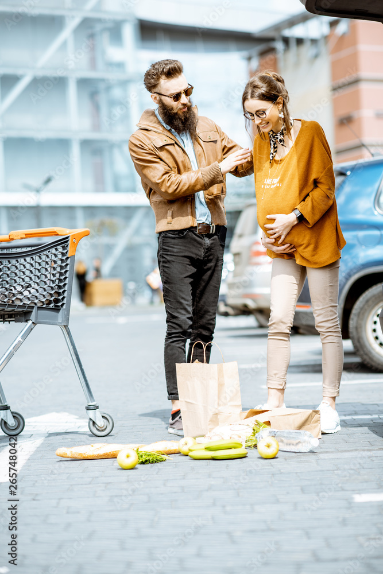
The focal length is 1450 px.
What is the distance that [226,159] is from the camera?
876cm

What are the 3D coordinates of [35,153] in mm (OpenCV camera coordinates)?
(-8550, -7335, 79867)

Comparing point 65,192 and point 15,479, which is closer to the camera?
point 15,479

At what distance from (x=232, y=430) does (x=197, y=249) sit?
150cm

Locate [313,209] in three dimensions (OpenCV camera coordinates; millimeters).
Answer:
(706, -449, 8394)

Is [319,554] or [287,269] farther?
[287,269]

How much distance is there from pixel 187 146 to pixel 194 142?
0.07m

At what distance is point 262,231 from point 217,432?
5.09ft

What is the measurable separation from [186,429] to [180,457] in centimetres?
51

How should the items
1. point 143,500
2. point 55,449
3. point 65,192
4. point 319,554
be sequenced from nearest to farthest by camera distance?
1. point 319,554
2. point 143,500
3. point 55,449
4. point 65,192

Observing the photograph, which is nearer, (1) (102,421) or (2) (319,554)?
(2) (319,554)

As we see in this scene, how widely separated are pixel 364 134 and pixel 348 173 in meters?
64.1

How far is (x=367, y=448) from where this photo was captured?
7532mm

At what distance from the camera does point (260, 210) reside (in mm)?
8760

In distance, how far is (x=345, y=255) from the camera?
43.7ft

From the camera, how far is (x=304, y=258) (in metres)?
8.57

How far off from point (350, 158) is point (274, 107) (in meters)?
71.3

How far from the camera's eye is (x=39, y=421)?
33.6 feet

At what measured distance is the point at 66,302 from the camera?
8.29 m

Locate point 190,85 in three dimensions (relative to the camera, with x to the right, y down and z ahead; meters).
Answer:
(-0.01, -1.24, 8.95)

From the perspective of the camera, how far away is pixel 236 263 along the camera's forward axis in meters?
22.6

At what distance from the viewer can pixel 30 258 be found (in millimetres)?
8347

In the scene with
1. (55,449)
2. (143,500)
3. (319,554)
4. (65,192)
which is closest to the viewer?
(319,554)
